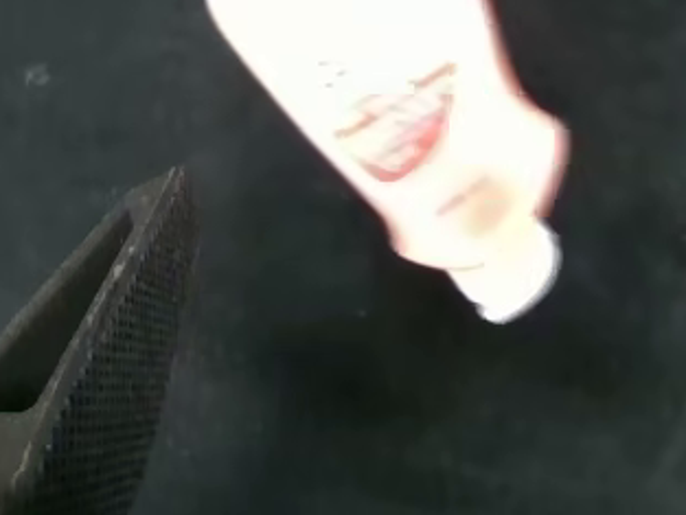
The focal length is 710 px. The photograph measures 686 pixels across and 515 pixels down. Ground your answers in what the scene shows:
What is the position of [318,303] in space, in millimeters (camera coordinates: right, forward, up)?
(-7, 212, -13)

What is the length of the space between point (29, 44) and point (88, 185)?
0.04 meters

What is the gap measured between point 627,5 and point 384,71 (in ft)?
0.24

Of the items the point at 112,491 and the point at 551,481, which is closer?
the point at 112,491

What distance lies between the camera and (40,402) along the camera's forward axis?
0.257 feet

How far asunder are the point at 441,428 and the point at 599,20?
0.14m

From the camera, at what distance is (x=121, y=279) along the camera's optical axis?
96 mm

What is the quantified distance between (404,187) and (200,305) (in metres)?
0.08

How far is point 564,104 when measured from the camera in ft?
0.61

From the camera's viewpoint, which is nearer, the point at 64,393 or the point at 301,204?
the point at 64,393

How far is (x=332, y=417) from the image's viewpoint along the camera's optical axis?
232 mm

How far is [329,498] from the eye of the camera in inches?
9.77

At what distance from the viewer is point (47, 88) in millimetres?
181

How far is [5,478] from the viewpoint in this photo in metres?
0.07

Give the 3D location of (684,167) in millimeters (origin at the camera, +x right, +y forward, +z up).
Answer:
(98, 195, 26)

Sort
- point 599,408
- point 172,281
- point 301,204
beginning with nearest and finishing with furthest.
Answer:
point 172,281
point 301,204
point 599,408

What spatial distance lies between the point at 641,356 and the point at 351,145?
0.13 m

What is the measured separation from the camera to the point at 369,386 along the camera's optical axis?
22.7cm

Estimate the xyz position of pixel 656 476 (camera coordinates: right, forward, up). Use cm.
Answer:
(11.1, 24.7, -7.7)

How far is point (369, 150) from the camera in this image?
160mm

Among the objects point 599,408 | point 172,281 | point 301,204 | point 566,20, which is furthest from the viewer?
point 599,408

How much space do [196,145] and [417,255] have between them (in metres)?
0.07

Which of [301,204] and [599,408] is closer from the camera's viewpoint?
[301,204]
